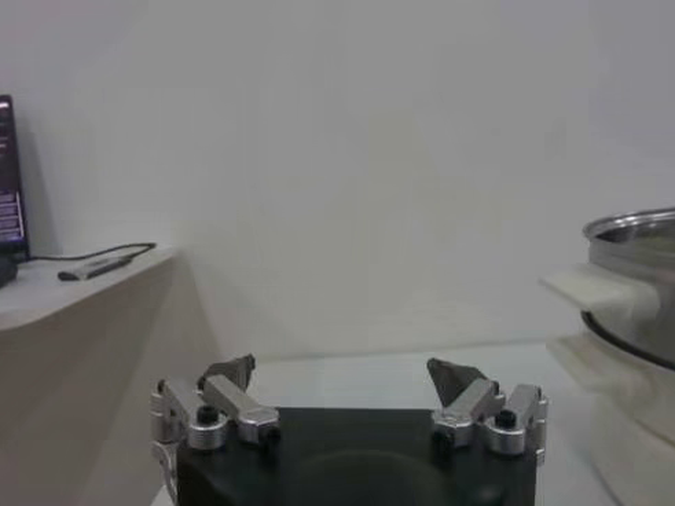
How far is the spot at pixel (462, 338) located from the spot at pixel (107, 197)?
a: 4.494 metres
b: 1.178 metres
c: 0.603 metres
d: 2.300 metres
c
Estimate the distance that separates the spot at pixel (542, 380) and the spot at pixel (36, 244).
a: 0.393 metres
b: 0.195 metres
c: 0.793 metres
c
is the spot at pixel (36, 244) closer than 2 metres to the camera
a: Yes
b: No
a
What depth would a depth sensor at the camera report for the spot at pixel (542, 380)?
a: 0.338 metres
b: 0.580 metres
b
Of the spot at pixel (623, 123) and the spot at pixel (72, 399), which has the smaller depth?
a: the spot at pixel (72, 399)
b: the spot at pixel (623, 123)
b
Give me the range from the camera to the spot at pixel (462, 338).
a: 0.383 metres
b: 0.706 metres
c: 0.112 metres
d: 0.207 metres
b
